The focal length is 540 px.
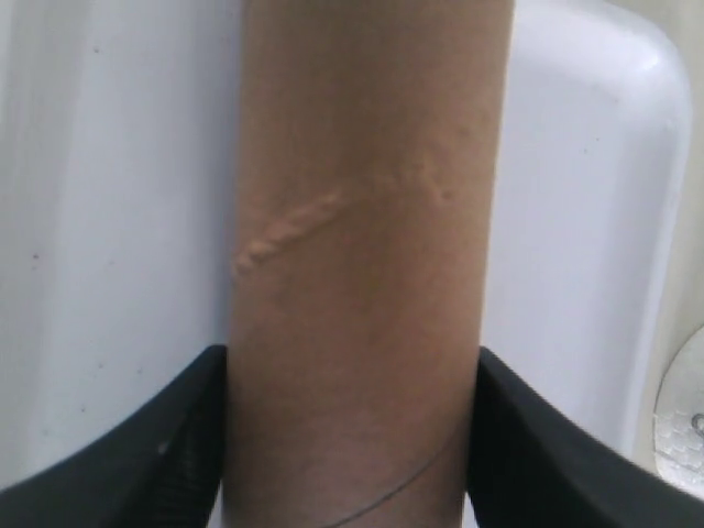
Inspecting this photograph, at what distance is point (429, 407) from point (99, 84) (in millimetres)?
91

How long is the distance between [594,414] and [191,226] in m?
0.142

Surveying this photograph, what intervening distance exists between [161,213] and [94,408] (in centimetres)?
4.4

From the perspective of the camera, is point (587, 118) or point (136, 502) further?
point (587, 118)

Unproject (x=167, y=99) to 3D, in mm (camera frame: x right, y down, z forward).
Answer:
(-39, -31, 118)

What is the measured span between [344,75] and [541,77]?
9.2 centimetres

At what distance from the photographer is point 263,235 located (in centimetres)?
9.1

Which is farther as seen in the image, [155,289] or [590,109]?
[590,109]

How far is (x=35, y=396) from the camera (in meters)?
0.114

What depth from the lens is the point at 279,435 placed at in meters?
0.094

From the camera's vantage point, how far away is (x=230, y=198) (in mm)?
125

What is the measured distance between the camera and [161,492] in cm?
7.2

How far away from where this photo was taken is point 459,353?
99 mm

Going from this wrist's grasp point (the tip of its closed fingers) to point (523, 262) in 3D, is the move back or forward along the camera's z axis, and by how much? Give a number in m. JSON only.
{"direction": "forward", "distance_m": 0.041}

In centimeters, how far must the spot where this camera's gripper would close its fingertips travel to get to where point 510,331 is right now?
6.5

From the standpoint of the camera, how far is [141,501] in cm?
6.5

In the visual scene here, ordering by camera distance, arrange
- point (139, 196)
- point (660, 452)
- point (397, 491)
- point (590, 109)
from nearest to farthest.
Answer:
point (397, 491)
point (139, 196)
point (590, 109)
point (660, 452)

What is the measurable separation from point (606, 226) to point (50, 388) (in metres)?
0.159

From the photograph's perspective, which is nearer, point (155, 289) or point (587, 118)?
point (155, 289)

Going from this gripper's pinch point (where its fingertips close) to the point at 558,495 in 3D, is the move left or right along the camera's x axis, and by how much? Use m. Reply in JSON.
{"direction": "right", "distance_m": 0.026}

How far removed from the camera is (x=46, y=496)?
63 mm

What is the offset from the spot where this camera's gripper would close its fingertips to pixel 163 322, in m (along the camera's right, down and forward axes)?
(-0.041, -0.014, 0.002)

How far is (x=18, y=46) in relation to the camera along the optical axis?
0.105m

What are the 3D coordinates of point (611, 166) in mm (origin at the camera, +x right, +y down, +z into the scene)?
(82, -24, 171)

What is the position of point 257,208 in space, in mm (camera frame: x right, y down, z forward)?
(-16, -6, 92)

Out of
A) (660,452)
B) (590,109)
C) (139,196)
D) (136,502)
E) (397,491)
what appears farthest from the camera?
(660,452)
